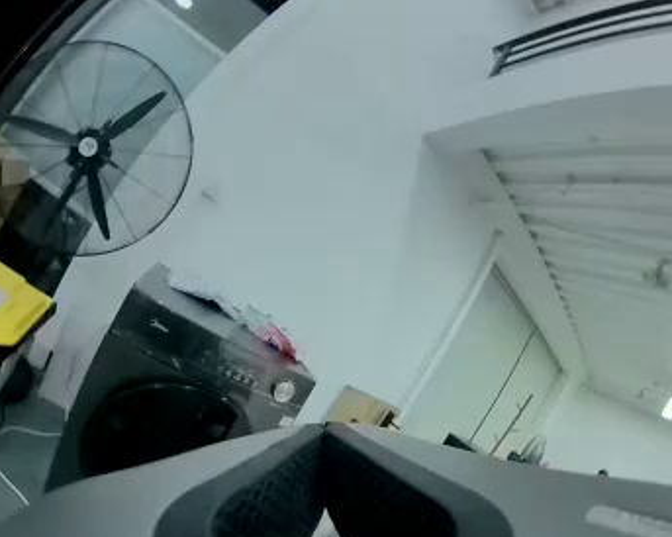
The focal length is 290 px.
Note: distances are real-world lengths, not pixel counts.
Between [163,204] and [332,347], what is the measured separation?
3.993 ft

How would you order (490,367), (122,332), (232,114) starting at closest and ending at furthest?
1. (122,332)
2. (232,114)
3. (490,367)

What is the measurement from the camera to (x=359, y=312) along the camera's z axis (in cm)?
182.3

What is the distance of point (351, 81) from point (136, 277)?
155.2cm

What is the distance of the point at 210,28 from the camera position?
1459mm

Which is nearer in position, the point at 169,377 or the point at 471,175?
the point at 169,377

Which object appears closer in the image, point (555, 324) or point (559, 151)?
point (559, 151)

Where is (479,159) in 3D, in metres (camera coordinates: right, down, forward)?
(1.078, -0.826, 2.053)

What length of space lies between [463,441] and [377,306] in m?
1.29

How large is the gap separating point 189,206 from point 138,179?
0.30 m

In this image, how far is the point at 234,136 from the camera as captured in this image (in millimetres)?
1328

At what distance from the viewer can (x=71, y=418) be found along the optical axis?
546 mm

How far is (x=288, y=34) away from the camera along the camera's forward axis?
134.8cm

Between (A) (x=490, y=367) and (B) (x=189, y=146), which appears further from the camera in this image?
(A) (x=490, y=367)

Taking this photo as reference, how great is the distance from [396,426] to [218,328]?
1.80 metres

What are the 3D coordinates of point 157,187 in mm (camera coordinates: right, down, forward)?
(-697, -325, 1036)

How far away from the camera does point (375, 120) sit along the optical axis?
1.68 meters

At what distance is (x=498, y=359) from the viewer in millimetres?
3130

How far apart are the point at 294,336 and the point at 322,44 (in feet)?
5.47

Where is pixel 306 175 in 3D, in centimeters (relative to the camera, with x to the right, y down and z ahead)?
(-15.5, -49.7, 153.2)

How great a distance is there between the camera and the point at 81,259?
1060 millimetres

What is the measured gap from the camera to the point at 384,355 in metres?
1.99

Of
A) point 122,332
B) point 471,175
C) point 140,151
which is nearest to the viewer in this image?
point 122,332
